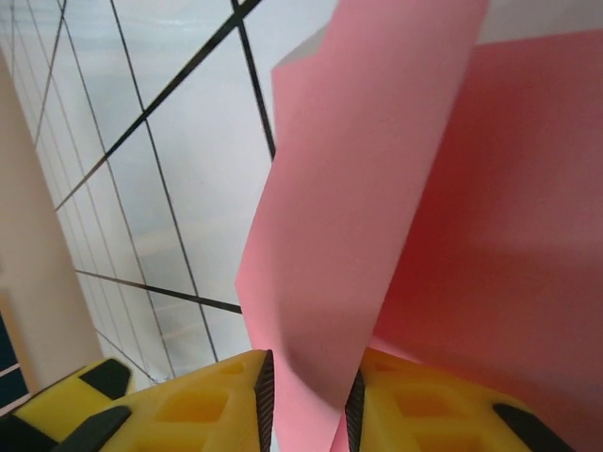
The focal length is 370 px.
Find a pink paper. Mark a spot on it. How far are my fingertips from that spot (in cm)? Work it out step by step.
Where the fingertips would meet: at (309, 367), depth ≈ 9.3 cm
Pink paper: at (495, 297), depth ≈ 7.3 cm
Ahead = object depth − fingertip depth = 7.3 − 9.3 = -2.0 cm
Right of the fingertips ≈ 3.6 cm
Down from the fingertips ≈ -2.1 cm
Total distance = √(ahead² + right² + down²) = √((-2.0)² + 3.6² + (-2.1)²) = 4.6 cm
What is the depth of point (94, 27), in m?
0.21
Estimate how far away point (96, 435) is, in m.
0.06
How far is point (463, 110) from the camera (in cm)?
6.8
